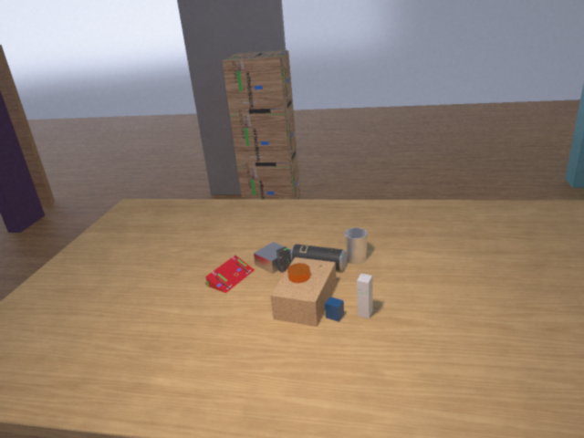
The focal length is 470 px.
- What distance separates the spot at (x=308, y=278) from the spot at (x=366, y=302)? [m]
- 0.135 m.
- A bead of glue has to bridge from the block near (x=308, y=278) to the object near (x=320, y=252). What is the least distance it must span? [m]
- 0.042 m.
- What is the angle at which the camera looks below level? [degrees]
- 27°.
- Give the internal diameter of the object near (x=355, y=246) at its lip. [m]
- 0.053 m.
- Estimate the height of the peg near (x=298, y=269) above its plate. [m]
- 0.020 m.
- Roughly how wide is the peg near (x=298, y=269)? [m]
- 0.050 m.
